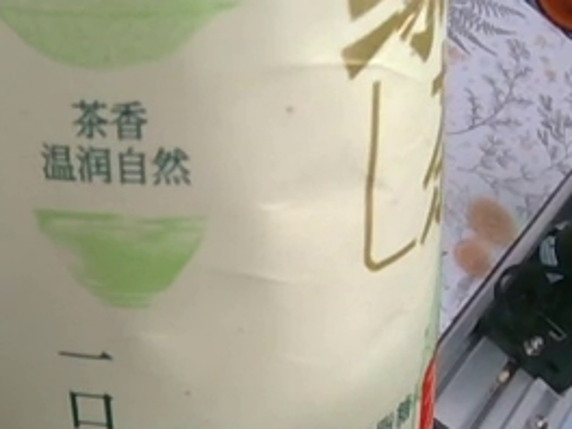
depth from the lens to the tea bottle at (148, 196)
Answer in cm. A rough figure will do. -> Judging by eye, the tea bottle at (148, 196) is 6 centimeters from the camera.
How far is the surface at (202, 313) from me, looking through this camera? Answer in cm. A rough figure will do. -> The surface at (202, 313) appears at a camera distance of 6 centimeters.
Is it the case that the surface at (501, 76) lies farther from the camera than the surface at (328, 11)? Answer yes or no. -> yes
